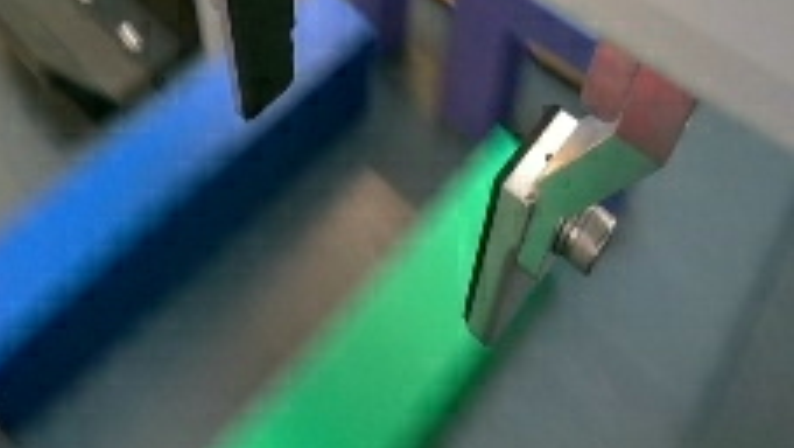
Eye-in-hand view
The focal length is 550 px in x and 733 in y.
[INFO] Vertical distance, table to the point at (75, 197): 3.7 cm
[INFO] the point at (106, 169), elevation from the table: 3.7 cm
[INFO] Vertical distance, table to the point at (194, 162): 3.6 cm
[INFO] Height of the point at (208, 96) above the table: 3.7 cm
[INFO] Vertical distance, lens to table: 19.0 cm
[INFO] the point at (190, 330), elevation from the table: 0.0 cm
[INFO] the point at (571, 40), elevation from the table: 6.1 cm
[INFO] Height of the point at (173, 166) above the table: 3.7 cm
